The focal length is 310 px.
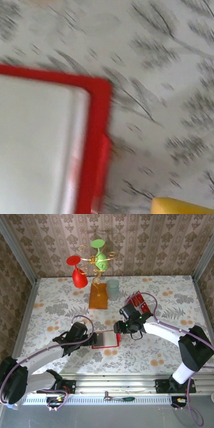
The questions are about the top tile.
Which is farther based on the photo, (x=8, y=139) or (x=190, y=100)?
(x=8, y=139)

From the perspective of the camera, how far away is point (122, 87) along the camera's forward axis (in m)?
0.163

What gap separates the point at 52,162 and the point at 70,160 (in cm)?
1.2

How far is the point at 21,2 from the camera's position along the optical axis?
172 mm

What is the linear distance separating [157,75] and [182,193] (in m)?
0.061

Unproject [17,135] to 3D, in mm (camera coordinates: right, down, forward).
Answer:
(-54, 17, 181)

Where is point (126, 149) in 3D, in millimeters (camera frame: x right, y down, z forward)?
(10, 22, 166)

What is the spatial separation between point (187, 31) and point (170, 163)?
0.065 meters

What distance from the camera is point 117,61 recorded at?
16.3 cm

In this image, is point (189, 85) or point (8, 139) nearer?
point (189, 85)

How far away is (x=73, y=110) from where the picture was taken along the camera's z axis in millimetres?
171

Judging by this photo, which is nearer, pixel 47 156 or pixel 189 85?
pixel 189 85

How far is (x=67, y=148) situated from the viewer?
0.174m

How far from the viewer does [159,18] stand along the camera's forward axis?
0.156 meters

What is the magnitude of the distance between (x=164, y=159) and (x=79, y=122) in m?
0.049

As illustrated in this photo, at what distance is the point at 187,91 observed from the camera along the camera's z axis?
0.156m

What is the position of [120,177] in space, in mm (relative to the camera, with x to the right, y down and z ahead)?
(7, 37, 169)

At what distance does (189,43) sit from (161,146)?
53 mm

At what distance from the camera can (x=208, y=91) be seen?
6.07 inches

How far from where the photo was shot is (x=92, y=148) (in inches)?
6.66

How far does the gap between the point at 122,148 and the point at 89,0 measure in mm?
81
